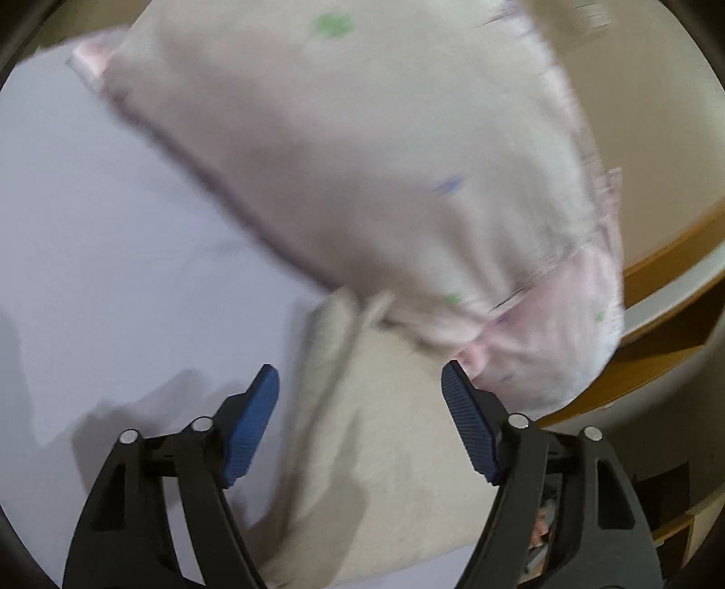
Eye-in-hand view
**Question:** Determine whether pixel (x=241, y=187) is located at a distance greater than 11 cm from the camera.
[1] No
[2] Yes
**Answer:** 2

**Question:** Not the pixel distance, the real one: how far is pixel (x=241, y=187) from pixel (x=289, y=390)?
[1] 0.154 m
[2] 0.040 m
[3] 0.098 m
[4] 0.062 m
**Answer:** 1

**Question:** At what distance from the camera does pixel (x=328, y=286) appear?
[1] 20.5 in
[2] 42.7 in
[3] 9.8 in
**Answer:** 3

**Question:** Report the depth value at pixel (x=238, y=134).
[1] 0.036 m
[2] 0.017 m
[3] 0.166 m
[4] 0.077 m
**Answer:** 3

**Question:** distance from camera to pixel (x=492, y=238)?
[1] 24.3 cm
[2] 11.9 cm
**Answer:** 1

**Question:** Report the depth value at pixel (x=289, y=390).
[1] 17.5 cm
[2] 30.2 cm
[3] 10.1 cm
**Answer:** 1

